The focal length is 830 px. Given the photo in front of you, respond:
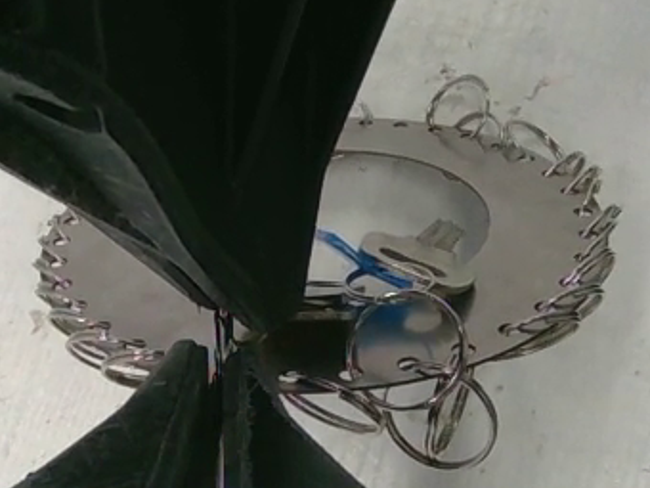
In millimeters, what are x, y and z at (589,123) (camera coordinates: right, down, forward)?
(78, -36, 257)

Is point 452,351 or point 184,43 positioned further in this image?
point 452,351

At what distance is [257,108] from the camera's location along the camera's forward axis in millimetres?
108

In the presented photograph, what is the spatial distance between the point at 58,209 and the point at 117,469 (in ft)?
0.724

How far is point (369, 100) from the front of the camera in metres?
0.275

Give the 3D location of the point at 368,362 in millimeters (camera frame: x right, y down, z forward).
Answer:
(8, 25, 173)

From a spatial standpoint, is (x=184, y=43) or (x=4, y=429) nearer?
(x=184, y=43)

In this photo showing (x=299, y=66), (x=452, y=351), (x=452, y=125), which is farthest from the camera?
(x=452, y=125)

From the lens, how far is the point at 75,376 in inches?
10.75

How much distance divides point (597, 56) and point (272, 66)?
0.600 ft

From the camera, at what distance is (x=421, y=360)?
178mm

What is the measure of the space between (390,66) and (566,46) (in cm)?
5.4

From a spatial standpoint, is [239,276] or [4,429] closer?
[239,276]

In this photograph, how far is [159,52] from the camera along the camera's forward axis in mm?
89

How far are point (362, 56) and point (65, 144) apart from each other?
0.164 ft

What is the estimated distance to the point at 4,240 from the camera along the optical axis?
293mm

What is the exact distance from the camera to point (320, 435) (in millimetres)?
250

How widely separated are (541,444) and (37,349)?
0.549 ft

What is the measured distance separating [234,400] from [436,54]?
187mm

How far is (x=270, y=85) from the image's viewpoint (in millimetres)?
108

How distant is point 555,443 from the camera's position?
23.6cm

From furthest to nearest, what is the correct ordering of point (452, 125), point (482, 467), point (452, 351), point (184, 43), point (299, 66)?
1. point (452, 125)
2. point (482, 467)
3. point (452, 351)
4. point (299, 66)
5. point (184, 43)

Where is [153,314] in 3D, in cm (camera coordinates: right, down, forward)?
(-3.8, 1.6, 18.1)
